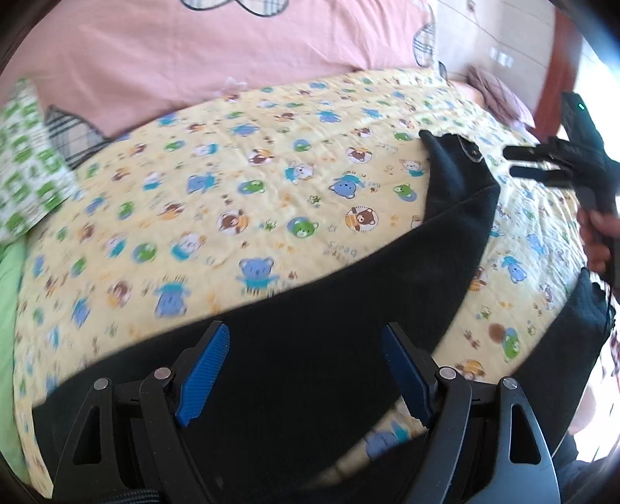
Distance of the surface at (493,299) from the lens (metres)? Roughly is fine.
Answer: 0.17 m
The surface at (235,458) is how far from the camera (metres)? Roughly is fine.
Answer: 0.11 m
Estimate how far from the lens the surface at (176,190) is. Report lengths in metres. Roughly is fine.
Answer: 0.24 m
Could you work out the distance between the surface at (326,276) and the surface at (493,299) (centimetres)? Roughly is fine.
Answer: 16 cm
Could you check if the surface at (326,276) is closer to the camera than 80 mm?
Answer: nope
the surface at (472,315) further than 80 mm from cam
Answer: yep
